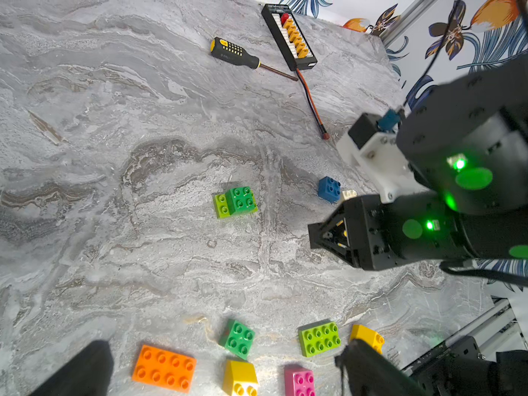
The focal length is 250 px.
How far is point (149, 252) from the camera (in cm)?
30.8
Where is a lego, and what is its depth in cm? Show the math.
Location: (163, 368)
Opposite edges: (137, 362), (192, 376)
Size in the image = sqrt((192 - 137)^2 + (376 - 362)^2) = 57 px
Actual size: about 6.2 cm
Distance = focal length * actual size / size in the image = 250 * 6.2 / 57 = 27.2 cm
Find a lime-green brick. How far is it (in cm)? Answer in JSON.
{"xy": [318, 338], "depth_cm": 35.4}
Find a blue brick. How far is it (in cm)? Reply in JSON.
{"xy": [328, 190], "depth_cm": 43.5}
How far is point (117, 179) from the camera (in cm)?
31.7
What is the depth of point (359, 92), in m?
0.598
